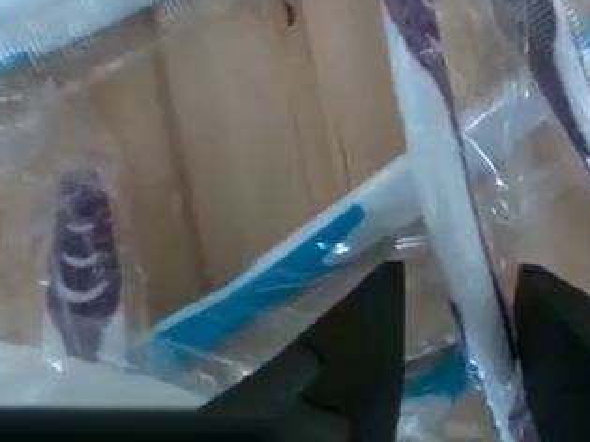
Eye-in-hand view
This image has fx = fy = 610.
### How far off is the spot at pixel (235, 427) from the purple-and-white wrapped toothbrush near (433, 88), in metres? Just the number.
0.073

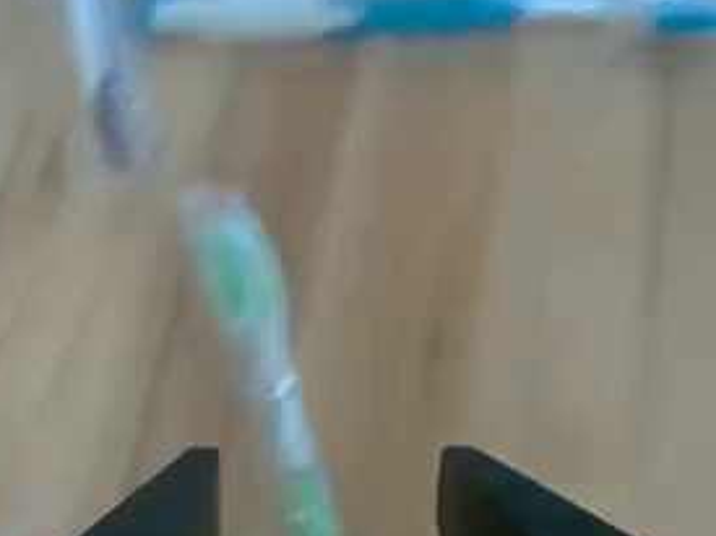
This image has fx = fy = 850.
### How far off is the green-and-white toothbrush near (282, 446) from the spot at pixel (662, 19), in metres? Just the number.
0.177

